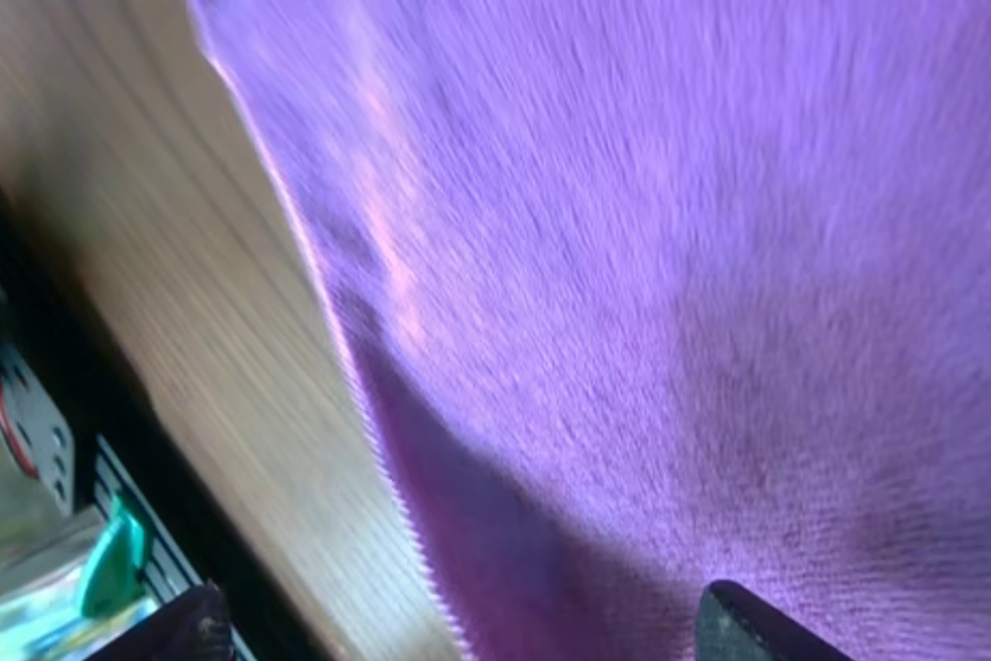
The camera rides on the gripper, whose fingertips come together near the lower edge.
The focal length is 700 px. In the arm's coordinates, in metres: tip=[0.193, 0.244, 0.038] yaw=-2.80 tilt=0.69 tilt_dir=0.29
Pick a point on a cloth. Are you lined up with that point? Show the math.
Cloth: pixel (724, 238)
Where the gripper would land if lowered straight down: (638, 478)
Error right in the picture: about 0.010 m
Error up in the picture: about 0.047 m
Picture right, in the arm's axes = (cos(yaw), sin(yaw)) = (cos(-2.80), sin(-2.80)) = (-0.942, -0.335)
Picture up, in the arm's axes = (-sin(yaw), cos(yaw)) = (0.335, -0.942)
Move = error right * picture right + error up * picture up = 0.010 * (-0.942, -0.335) + 0.047 * (0.335, -0.942) = (0.006, -0.048) m
Goal = tip + move = (0.193, 0.244) + (0.006, -0.048) = (0.199, 0.196) m
Length of the move = sqrt(0.006^2 + (-0.048)^2) = 0.048 m
Lined up (within 0.02 m)? 0.048 >= 0.02, so no
